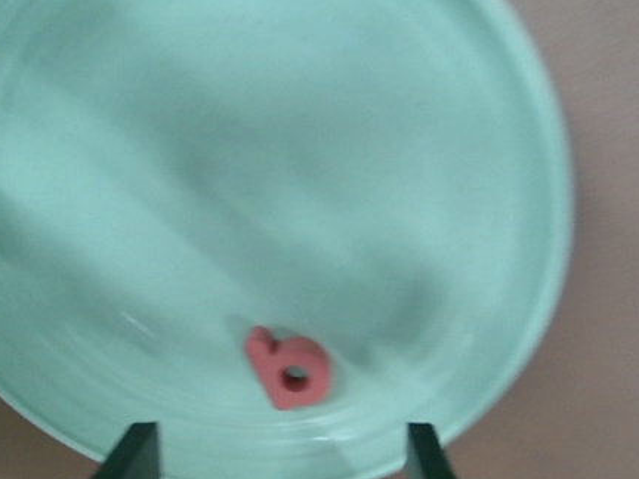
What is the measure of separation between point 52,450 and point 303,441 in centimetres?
11.2

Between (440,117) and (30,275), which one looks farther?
(30,275)

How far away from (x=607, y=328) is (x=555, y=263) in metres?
0.055

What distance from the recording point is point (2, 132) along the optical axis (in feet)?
0.570

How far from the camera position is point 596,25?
0.518 feet

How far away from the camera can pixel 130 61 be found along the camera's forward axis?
0.167 m

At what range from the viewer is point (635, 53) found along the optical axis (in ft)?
0.525

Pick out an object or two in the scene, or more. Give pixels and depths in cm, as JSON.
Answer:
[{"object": "green plate", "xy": [227, 89], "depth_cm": 16.9}]

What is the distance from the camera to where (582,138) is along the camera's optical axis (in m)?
0.171

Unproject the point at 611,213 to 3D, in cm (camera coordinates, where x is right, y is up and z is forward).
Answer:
(9.2, 0.8, 18.0)

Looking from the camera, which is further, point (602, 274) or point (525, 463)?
point (525, 463)

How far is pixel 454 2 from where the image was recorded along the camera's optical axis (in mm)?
145

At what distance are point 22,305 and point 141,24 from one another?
0.104 metres

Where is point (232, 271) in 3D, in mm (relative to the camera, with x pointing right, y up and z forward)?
(-29, -11, 194)

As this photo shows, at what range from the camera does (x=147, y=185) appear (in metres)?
0.183

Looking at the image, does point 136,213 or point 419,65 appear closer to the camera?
point 419,65

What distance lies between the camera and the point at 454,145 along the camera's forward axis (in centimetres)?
17.0

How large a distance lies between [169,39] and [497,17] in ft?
0.297
